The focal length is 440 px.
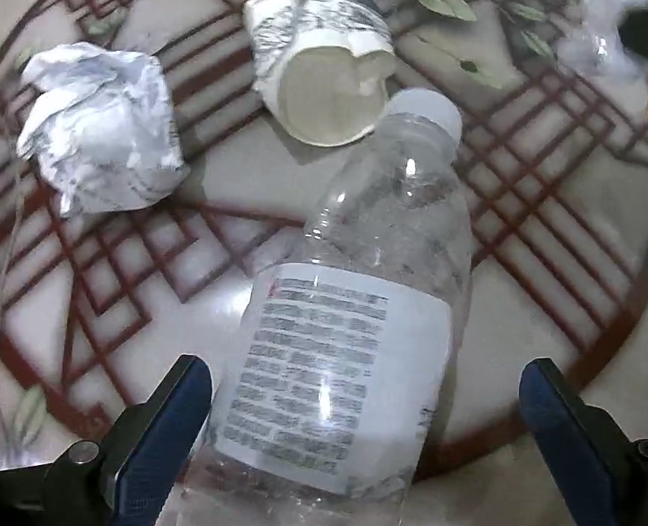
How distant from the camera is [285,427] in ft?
0.297

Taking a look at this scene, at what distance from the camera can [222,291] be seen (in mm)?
162

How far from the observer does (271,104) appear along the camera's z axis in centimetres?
16.3

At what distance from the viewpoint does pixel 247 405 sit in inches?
3.77

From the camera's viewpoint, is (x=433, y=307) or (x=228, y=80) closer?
(x=433, y=307)

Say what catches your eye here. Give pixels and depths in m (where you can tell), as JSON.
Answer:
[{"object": "clear plastic bottle", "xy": [340, 325]}, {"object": "crumpled paper ball", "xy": [97, 123], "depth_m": 0.133}, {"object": "tipped printed paper cup", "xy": [323, 72], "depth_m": 0.150}]

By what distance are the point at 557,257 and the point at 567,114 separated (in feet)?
0.266

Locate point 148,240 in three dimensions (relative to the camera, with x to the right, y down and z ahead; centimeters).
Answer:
(-7.2, -0.9, 17.0)

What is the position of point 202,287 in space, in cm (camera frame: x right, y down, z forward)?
(-4.6, 1.0, 16.3)

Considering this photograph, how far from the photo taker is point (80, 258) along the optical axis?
0.168m

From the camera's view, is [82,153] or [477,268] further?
[477,268]

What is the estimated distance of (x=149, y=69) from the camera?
154 mm

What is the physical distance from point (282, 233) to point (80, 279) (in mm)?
89

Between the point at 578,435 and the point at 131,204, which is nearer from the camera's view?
the point at 578,435

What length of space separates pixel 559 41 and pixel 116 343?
10.78 inches

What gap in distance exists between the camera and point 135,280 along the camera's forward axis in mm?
164

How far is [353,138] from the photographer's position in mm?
180

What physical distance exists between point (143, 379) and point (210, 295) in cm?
4.2
